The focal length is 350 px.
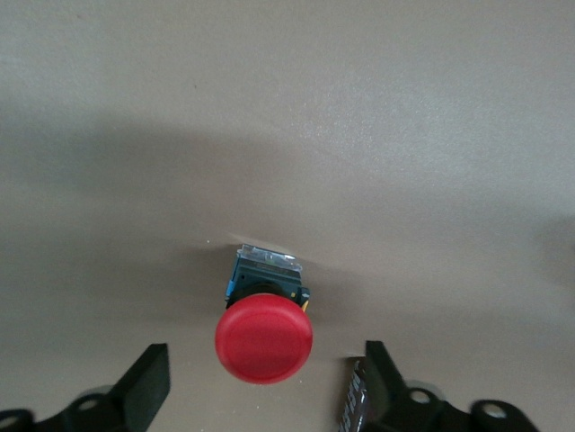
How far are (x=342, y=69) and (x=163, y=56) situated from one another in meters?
0.09

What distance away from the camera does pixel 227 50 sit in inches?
7.02

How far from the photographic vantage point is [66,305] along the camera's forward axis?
0.20m

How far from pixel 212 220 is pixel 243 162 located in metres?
0.04

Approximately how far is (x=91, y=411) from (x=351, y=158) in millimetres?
161

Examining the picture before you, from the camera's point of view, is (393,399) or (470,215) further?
(470,215)

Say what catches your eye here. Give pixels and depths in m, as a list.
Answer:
- red button [263,335]: 0.134 m

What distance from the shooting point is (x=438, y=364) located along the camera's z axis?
23.3cm

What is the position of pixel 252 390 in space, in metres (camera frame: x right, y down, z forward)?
(-0.025, 0.111, 0.225)

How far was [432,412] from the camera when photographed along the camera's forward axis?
98mm

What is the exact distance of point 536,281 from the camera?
0.23 m

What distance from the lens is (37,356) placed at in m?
0.21

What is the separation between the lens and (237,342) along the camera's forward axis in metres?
0.13

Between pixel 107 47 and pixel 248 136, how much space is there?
8.2 centimetres

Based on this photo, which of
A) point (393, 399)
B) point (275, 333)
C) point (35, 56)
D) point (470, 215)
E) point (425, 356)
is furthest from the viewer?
point (425, 356)

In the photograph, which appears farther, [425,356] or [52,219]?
[425,356]

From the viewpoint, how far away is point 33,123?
0.584 ft

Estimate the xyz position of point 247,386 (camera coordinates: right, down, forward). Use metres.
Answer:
(-0.028, 0.108, 0.225)
